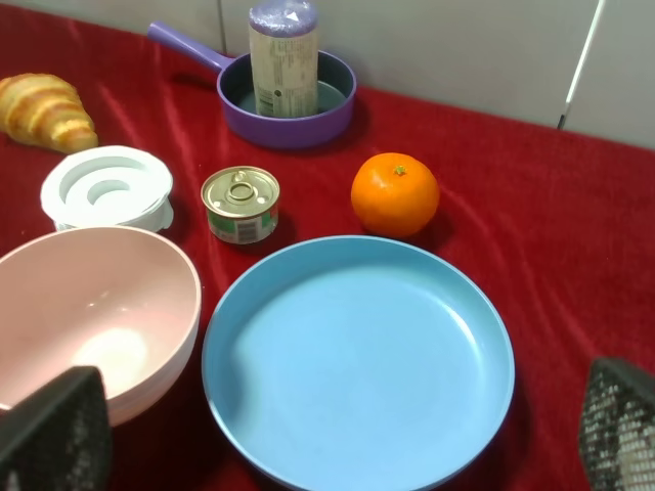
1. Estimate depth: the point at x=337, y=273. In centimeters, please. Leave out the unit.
50.1
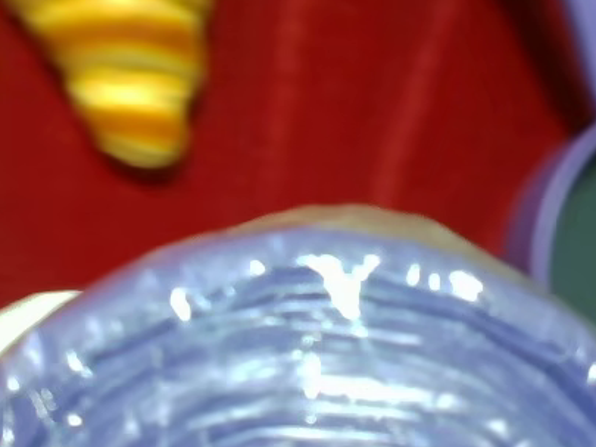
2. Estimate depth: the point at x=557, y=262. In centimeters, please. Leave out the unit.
34.7
